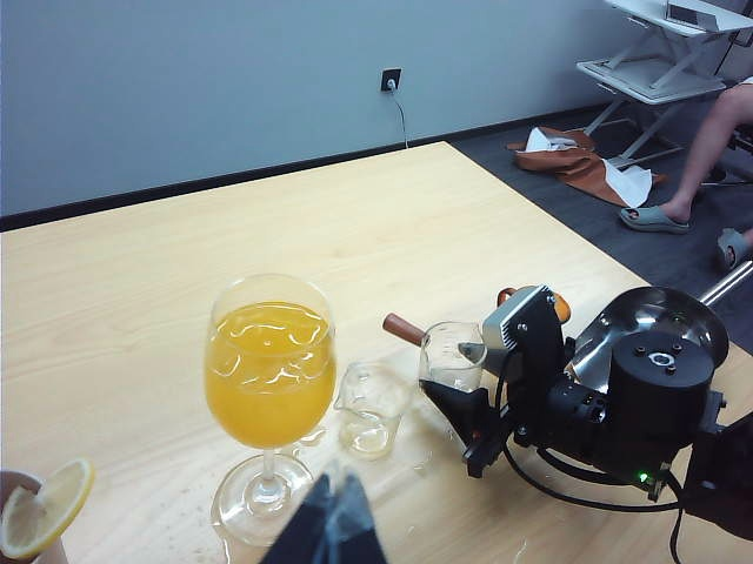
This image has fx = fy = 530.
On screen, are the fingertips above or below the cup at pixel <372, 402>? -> below
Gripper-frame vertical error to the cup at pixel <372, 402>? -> down 259 mm
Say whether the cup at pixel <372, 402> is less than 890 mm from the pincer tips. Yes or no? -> yes
